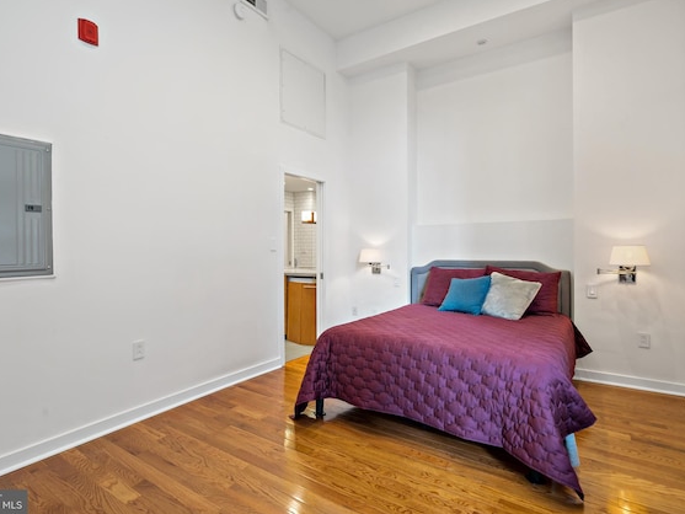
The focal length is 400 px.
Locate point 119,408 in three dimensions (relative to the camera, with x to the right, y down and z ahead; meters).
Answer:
(-1.51, 1.03, 2.70)

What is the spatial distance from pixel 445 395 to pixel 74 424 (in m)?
2.27

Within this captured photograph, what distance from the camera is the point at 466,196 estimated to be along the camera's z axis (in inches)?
179

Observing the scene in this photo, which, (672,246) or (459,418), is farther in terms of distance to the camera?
(672,246)

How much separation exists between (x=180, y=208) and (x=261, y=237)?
2.96 ft

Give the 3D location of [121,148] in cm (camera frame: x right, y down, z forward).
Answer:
(-150, -74, 270)

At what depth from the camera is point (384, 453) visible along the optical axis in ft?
7.76

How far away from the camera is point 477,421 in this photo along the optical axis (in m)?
2.23

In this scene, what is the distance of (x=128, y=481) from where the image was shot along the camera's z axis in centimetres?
209

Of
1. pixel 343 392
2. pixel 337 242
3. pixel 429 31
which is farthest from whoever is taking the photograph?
pixel 337 242

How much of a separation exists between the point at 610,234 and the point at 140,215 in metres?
3.80

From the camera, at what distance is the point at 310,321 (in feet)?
16.1

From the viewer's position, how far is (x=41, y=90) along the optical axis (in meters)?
2.31

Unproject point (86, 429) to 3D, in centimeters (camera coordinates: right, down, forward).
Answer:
(-161, 109, 251)

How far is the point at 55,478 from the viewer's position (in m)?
2.10

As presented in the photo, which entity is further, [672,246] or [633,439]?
[672,246]

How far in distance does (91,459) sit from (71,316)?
0.84 meters

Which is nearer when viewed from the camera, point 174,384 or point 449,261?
point 174,384

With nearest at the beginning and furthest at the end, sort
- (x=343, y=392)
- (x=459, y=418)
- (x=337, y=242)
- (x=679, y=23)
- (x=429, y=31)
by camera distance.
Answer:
1. (x=459, y=418)
2. (x=343, y=392)
3. (x=679, y=23)
4. (x=429, y=31)
5. (x=337, y=242)

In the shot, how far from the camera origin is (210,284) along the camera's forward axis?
11.0 feet

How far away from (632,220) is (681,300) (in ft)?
2.38

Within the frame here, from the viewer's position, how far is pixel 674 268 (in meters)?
3.29

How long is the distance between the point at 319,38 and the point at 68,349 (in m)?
3.96
